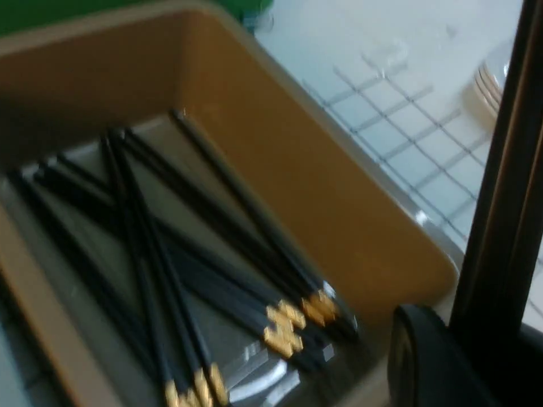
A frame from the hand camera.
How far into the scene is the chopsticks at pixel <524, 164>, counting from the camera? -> 9.2 centimetres.
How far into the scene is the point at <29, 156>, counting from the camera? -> 37.4 centimetres.
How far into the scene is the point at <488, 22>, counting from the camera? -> 68.7 centimetres.
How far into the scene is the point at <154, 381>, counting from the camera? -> 30.6 centimetres.
